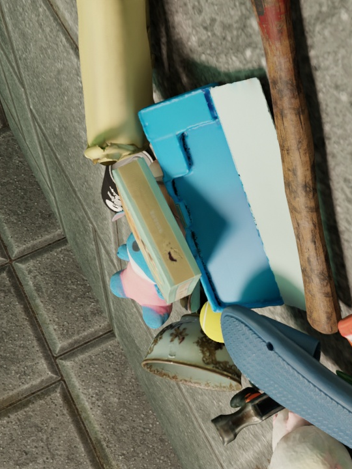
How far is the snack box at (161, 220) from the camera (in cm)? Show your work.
Edges: (127, 157), (184, 297)
Real size: about 18.0 cm
Apparent size = sqrt((184 - 127)^2 + (297 - 157)^2) = 151 px
Focal length: about 600 px
Distance = focal length * real size / apparent size = 600 * 18.0 / 151 = 71.5 cm
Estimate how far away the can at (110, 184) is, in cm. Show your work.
Edges: (149, 147), (110, 211)
Real size: about 12.2 cm
Apparent size = sqrt((149 - 110)^2 + (211 - 147)^2) = 75 px
Distance = focal length * real size / apparent size = 600 * 12.2 / 75 = 97.6 cm
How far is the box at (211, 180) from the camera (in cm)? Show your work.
Edges: (199, 88), (273, 306)
Real size: about 23.4 cm
Apparent size = sqrt((273 - 199)^2 + (306 - 88)^2) = 230 px
Distance = focal length * real size / apparent size = 600 * 23.4 / 230 = 61.0 cm
